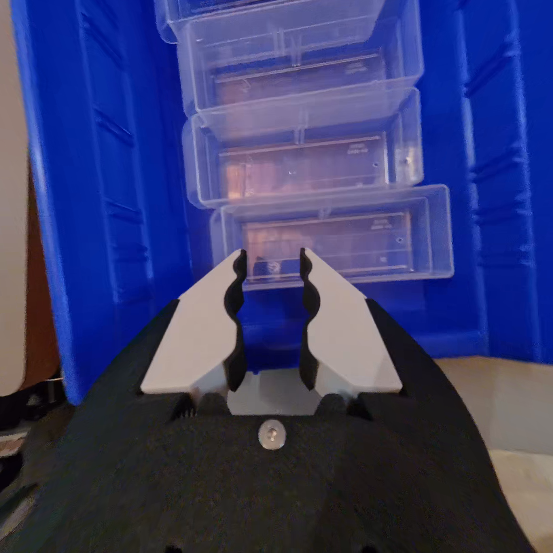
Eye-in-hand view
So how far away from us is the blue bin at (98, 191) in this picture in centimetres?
11.7

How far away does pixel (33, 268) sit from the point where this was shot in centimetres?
20.3

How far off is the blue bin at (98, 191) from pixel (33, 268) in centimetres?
15.5

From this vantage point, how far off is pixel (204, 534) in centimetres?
3.8

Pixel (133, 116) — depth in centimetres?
14.5

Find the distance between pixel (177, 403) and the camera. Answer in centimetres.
5.9

